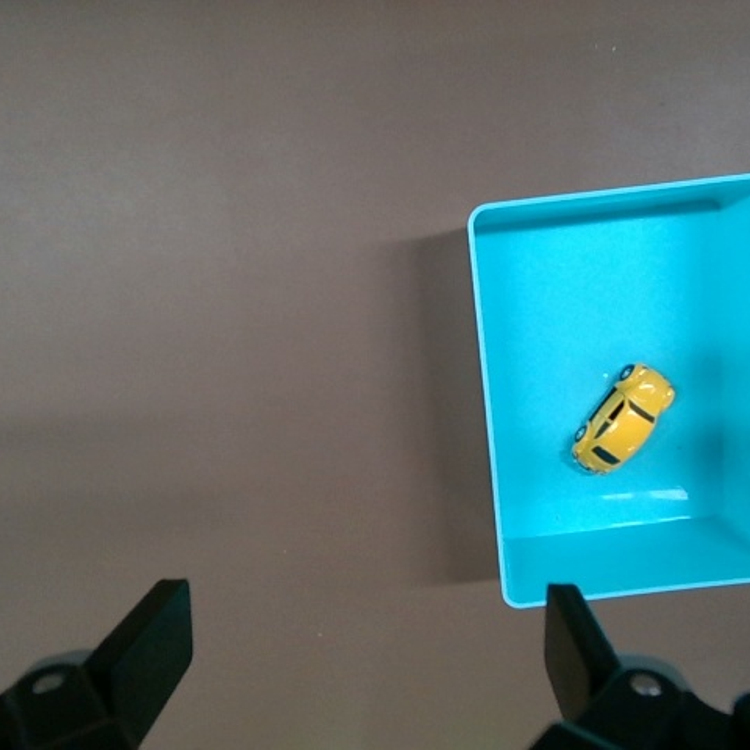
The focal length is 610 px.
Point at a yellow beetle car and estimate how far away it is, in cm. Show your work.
Position in the image: (621, 425)
Edge pixels: (586, 469), (657, 372)
Apparent span = sqrt((657 - 586)**2 + (469 - 372)**2) = 120 px
True span ~ 10.9 cm
Depth = focal length * true span / apparent span = 610 * 10.9 / 120 = 55.4 cm
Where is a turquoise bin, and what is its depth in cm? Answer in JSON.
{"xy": [677, 277], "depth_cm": 55.0}
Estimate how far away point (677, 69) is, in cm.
51.7
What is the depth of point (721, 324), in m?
0.559
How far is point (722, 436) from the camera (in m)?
0.579
